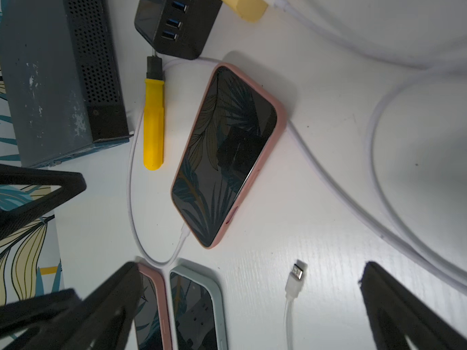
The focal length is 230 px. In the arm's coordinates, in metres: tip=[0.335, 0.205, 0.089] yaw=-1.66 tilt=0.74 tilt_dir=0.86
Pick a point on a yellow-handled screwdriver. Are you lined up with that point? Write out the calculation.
Yellow-handled screwdriver: pixel (153, 108)
Going straight down, the gripper lands at: (320, 216)
Gap right in the picture: about -0.175 m
Gap up in the picture: about 0.075 m
Picture right, in the arm's axes = (cos(yaw), sin(yaw)) = (cos(-1.66), sin(-1.66)) = (-0.089, -0.996)
Picture up, in the arm's axes = (-sin(yaw), cos(yaw)) = (0.996, -0.089)
Move = gap right * picture right + gap up * picture up = -0.175 * (-0.089, -0.996) + 0.075 * (0.996, -0.089) = (0.090, 0.168) m
Target = tip + move = (0.335, 0.205) + (0.090, 0.168) = (0.425, 0.373) m
Distance to move = sqrt(0.090^2 + 0.168^2) = 0.191 m
Lined up (within 0.02 m)? 0.191 >= 0.02, so no
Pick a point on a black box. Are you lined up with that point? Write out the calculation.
Black box: pixel (54, 39)
Going straight down, the gripper lands at: (320, 216)
Gap right in the picture: about -0.343 m
Gap up in the picture: about 0.164 m
Picture right, in the arm's axes = (cos(yaw), sin(yaw)) = (cos(-1.66), sin(-1.66)) = (-0.089, -0.996)
Picture up, in the arm's axes = (-sin(yaw), cos(yaw)) = (0.996, -0.089)
Move = gap right * picture right + gap up * picture up = -0.343 * (-0.089, -0.996) + 0.164 * (0.996, -0.089) = (0.194, 0.327) m
Target = tip + move = (0.335, 0.205) + (0.194, 0.327) = (0.529, 0.532) m
Distance to move = sqrt(0.194^2 + 0.327^2) = 0.380 m
Lined up (within 0.02 m)? 0.380 >= 0.02, so no
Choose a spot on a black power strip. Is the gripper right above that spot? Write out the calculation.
Black power strip: pixel (178, 6)
Going straight down, the gripper lands at: (320, 216)
Gap right in the picture: about -0.098 m
Gap up in the picture: about 0.142 m
Picture right, in the arm's axes = (cos(yaw), sin(yaw)) = (cos(-1.66), sin(-1.66)) = (-0.089, -0.996)
Picture up, in the arm's axes = (-sin(yaw), cos(yaw)) = (0.996, -0.089)
Move = gap right * picture right + gap up * picture up = -0.098 * (-0.089, -0.996) + 0.142 * (0.996, -0.089) = (0.150, 0.085) m
Target = tip + move = (0.335, 0.205) + (0.150, 0.085) = (0.485, 0.290) m
Distance to move = sqrt(0.150^2 + 0.085^2) = 0.172 m
Lined up (within 0.02 m)? 0.172 >= 0.02, so no
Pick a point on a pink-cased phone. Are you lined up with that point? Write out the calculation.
Pink-cased phone: pixel (151, 274)
Going straight down, the gripper lands at: (320, 216)
Gap right in the picture: about -0.210 m
Gap up in the picture: about -0.116 m
Picture right, in the arm's axes = (cos(yaw), sin(yaw)) = (cos(-1.66), sin(-1.66)) = (-0.089, -0.996)
Picture up, in the arm's axes = (-sin(yaw), cos(yaw)) = (0.996, -0.089)
Move = gap right * picture right + gap up * picture up = -0.210 * (-0.089, -0.996) + (-0.116) * (0.996, -0.089) = (-0.097, 0.219) m
Target = tip + move = (0.335, 0.205) + (-0.097, 0.219) = (0.238, 0.424) m
Distance to move = sqrt((-0.097)^2 + 0.219^2) = 0.240 m
Lined up (within 0.02 m)? 0.240 >= 0.02, so no
